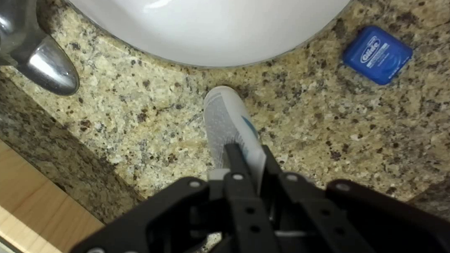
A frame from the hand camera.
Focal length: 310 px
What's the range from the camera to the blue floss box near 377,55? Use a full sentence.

The distance between the lens and the blue floss box near 377,55 is 28.4 cm.

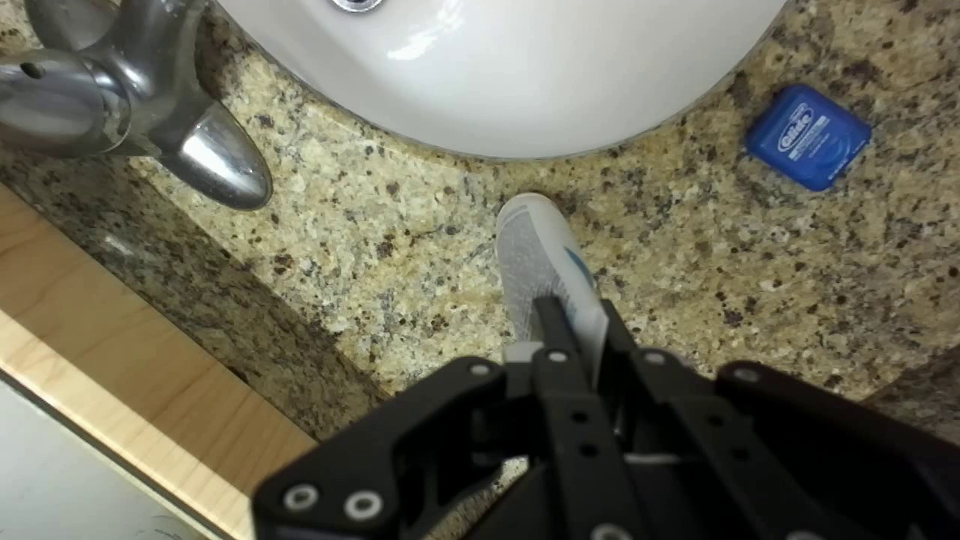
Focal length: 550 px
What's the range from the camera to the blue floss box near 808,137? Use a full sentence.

The distance between the lens and the blue floss box near 808,137 is 28.4 cm.

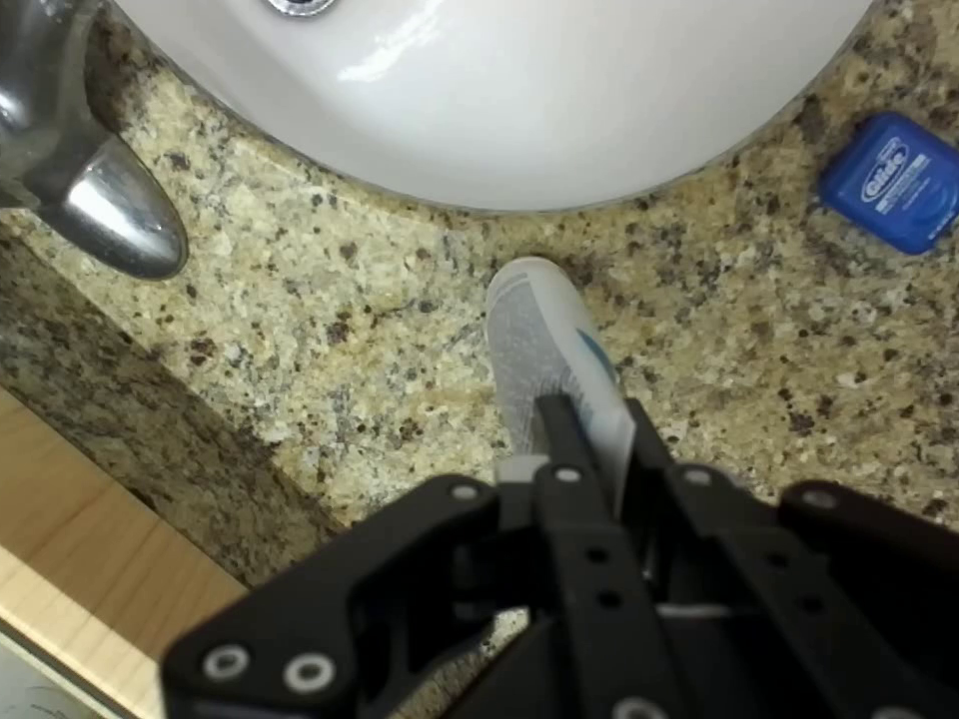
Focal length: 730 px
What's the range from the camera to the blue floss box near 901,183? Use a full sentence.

The distance between the lens and the blue floss box near 901,183 is 28.4 cm.

